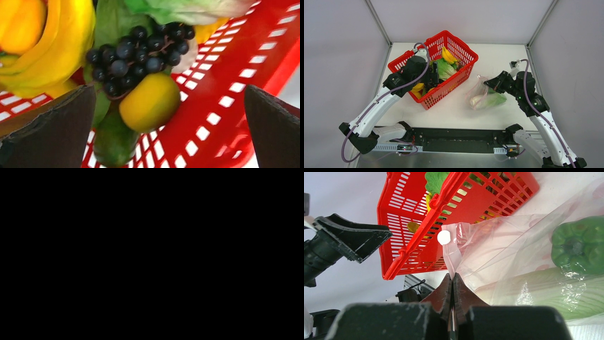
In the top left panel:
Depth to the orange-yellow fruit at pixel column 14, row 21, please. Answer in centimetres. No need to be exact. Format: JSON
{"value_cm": 32}

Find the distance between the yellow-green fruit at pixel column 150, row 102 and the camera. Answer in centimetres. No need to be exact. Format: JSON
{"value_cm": 27}

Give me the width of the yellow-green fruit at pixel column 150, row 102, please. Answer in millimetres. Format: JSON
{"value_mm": 51}

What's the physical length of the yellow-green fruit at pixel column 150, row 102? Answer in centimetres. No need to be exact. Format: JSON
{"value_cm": 7}

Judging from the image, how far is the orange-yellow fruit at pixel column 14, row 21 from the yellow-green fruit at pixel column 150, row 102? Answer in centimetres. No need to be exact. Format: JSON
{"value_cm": 20}

